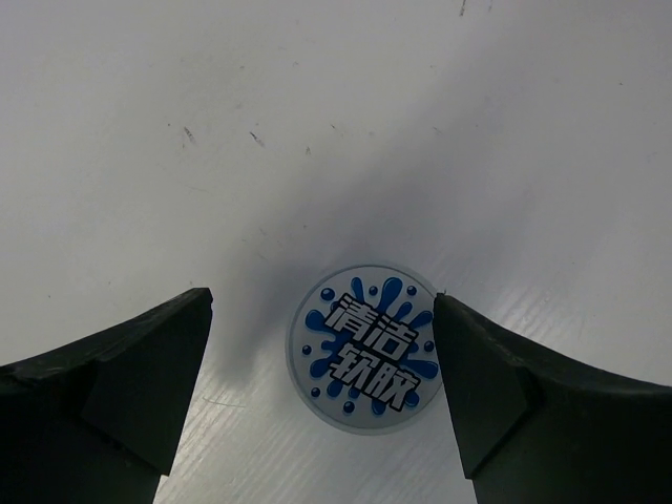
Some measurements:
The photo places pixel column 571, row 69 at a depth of 25 cm.
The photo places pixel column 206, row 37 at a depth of 23 cm.
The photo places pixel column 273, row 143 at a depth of 23 cm.
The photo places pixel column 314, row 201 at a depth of 22 cm.
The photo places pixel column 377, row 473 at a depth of 21 cm.
